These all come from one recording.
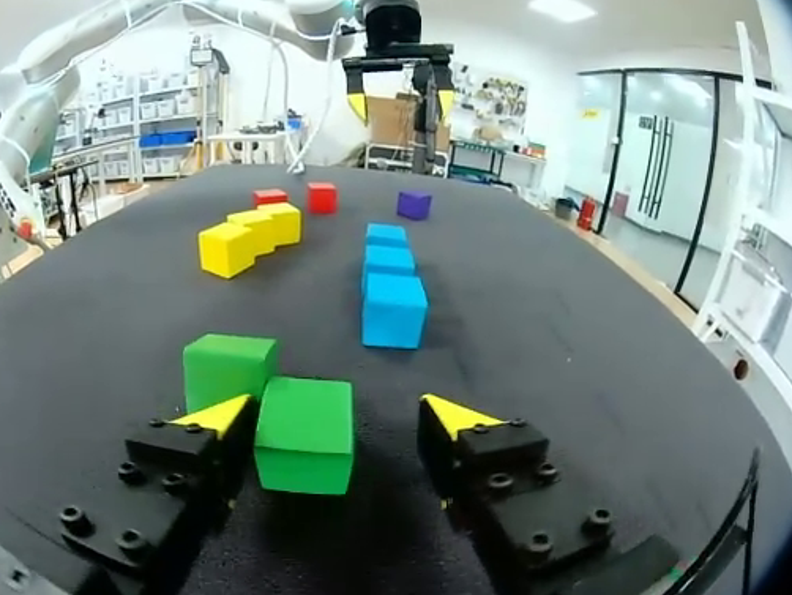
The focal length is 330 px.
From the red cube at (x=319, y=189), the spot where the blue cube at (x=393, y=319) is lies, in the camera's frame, 0.056m to the right, 0.124m down and 0.208m back.
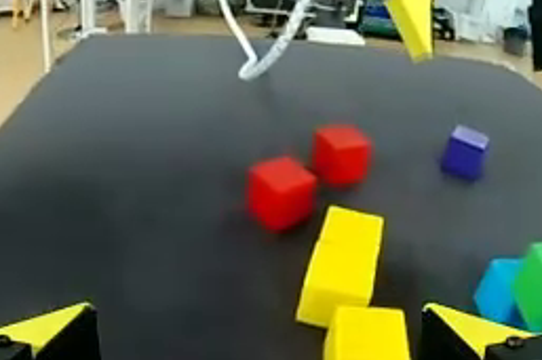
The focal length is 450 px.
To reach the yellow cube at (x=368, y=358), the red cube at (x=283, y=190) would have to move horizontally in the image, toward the right.
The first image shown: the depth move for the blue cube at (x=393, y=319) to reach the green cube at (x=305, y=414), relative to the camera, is closer
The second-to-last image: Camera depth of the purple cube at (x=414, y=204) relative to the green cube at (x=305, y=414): farther.
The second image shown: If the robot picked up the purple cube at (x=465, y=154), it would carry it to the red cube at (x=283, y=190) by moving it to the left in the frame.
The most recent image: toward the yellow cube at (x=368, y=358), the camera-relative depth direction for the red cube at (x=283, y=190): closer
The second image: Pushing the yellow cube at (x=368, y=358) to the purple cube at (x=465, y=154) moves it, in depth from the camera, farther
